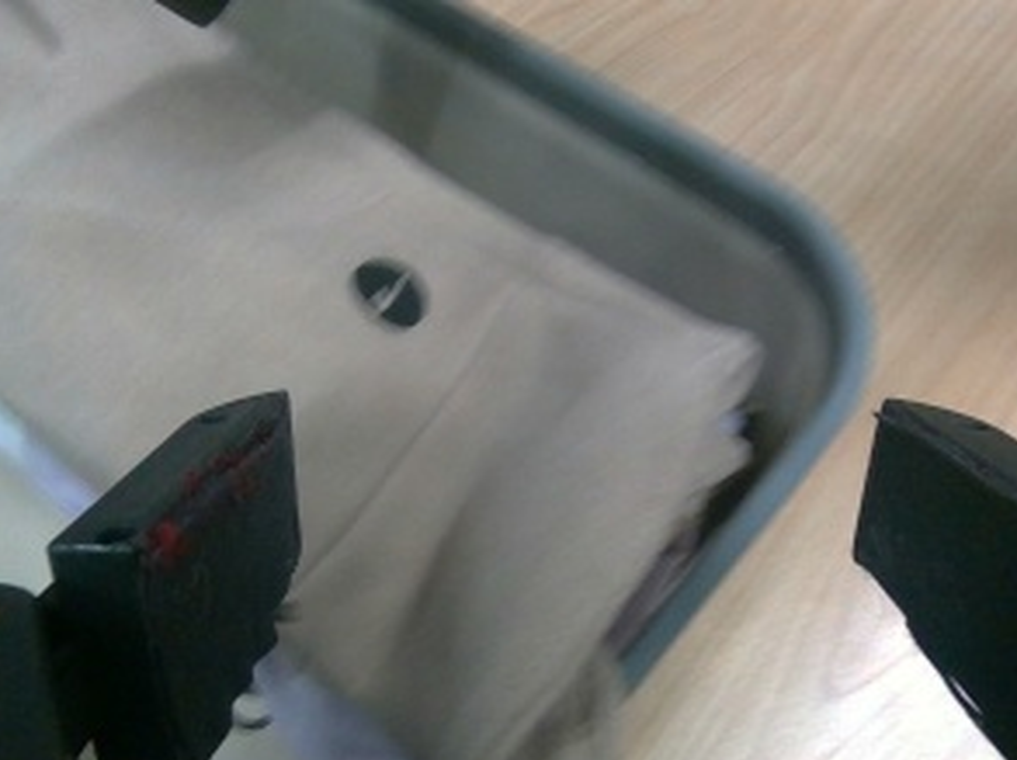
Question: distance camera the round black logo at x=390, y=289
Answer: Approximately 0.146 meters.

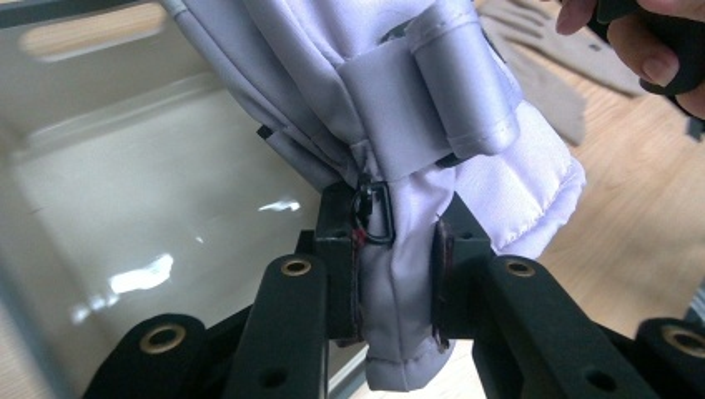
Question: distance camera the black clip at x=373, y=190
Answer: Approximately 0.083 meters.

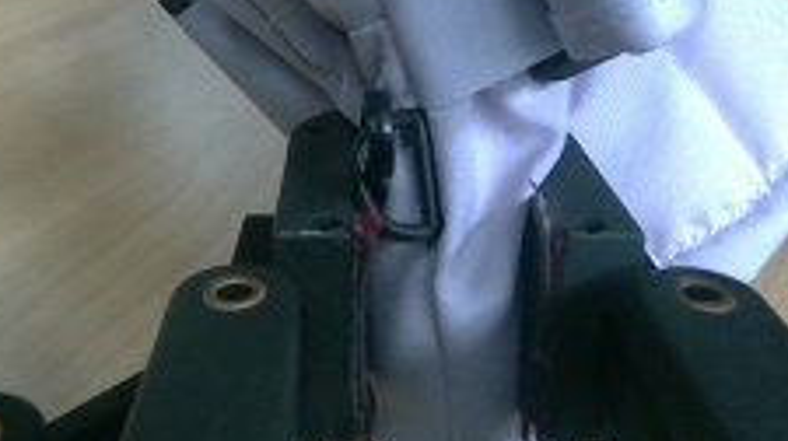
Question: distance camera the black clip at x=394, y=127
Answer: Approximately 0.084 meters.

